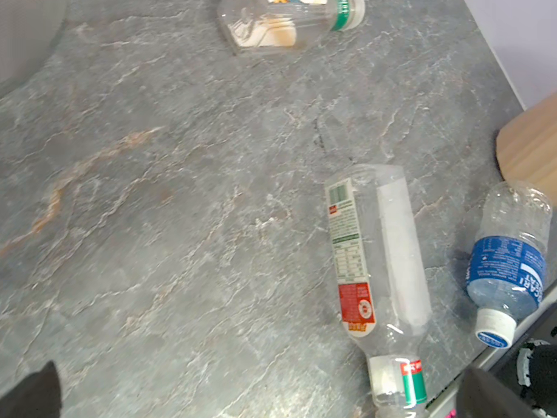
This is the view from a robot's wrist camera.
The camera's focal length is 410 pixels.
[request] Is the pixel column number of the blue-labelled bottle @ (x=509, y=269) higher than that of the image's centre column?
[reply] yes
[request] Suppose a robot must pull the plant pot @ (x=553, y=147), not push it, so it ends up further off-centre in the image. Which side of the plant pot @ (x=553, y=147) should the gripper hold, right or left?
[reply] right
